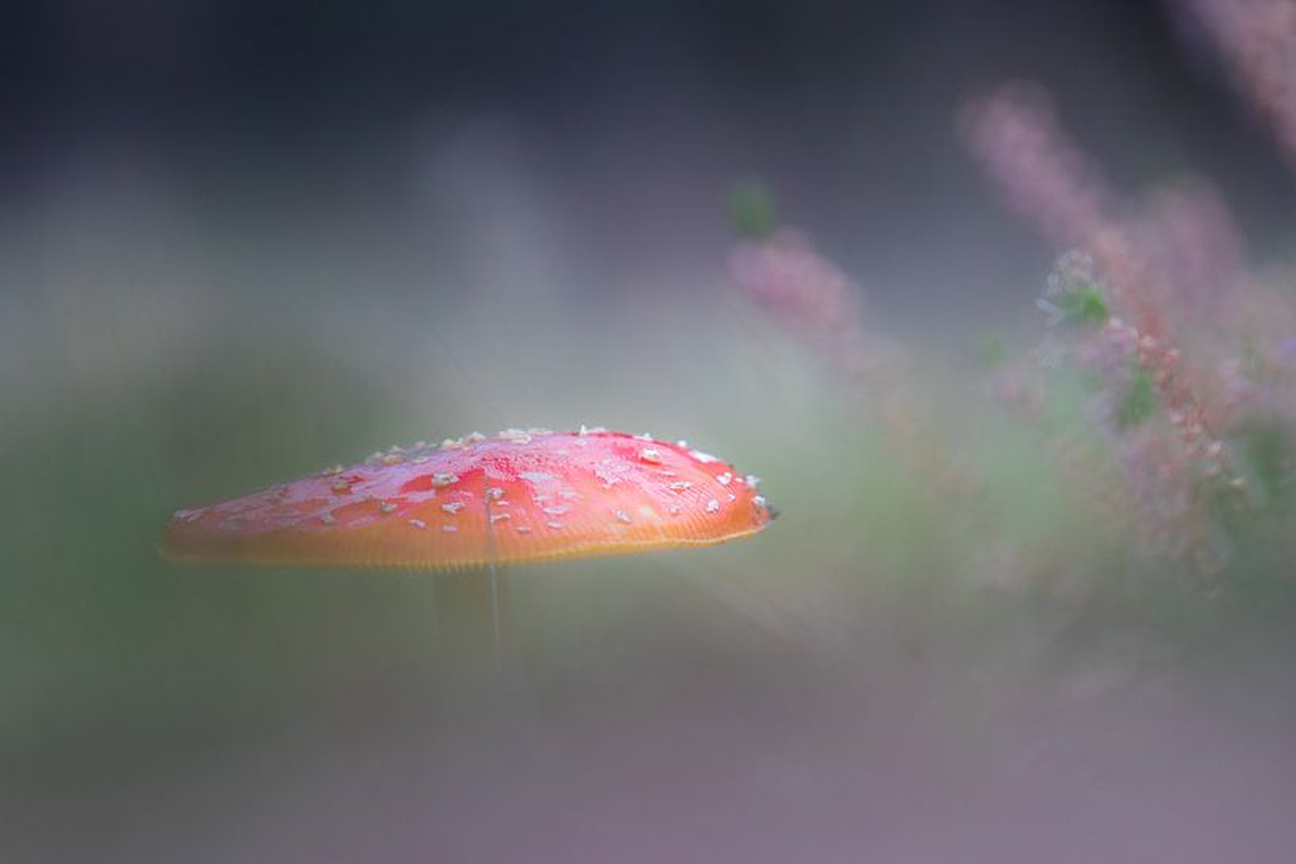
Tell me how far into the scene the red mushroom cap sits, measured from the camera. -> 20.9 cm
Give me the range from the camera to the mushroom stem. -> 22.1 cm
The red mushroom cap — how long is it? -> 11.3 cm
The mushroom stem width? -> 1.4 cm
